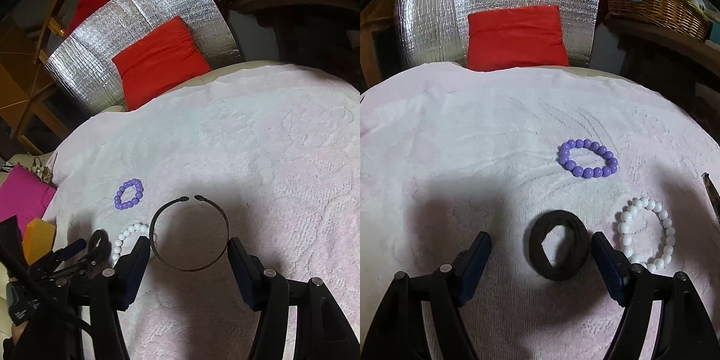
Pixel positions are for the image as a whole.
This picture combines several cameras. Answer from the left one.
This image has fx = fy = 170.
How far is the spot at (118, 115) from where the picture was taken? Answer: 23.5 inches.
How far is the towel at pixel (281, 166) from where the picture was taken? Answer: 6.3 inches.
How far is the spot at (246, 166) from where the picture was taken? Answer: 7.2 inches.
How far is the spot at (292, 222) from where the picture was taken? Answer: 4.8 inches.
